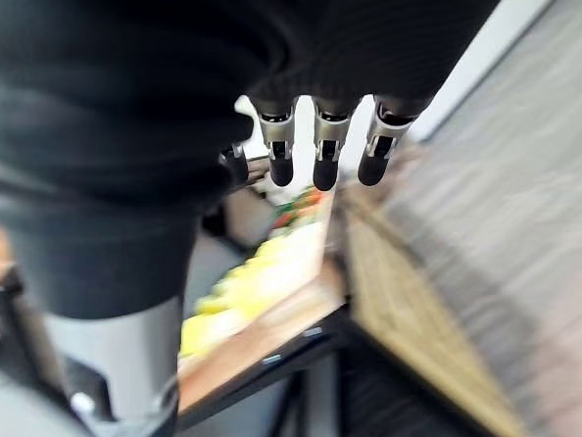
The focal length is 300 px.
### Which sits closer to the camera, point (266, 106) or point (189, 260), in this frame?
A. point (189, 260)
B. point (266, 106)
A.

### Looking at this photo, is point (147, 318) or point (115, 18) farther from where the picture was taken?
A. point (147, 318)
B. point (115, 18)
A.

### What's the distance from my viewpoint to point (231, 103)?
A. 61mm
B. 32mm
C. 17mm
A.

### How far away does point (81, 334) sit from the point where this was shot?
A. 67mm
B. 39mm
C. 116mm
A.

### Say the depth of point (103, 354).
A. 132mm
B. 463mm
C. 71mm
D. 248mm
C.

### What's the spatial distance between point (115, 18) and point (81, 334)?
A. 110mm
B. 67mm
B.

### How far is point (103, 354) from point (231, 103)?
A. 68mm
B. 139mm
A.

